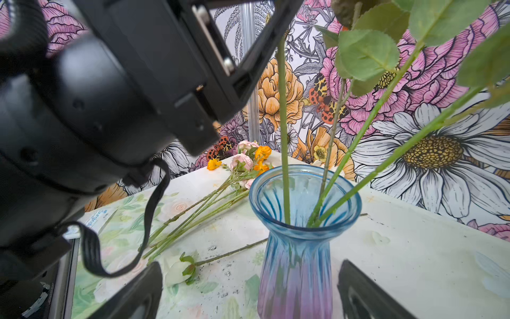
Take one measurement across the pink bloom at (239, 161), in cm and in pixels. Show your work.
Physical size ≈ 7.4 cm
Endpoints: (231, 162), (252, 161)
Size in the image = sqrt((252 - 231)^2 + (162 - 161)^2) = 21 px
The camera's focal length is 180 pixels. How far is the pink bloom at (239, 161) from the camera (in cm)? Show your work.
Depth = focal length * physical size / size in the image = 180 * 7.4 / 21 = 63.4 cm
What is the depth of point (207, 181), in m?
0.63
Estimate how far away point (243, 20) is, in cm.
70.0
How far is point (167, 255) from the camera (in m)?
0.39
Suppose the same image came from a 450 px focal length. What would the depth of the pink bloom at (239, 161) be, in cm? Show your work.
Depth = focal length * physical size / size in the image = 450 * 7.4 / 21 = 158.6 cm
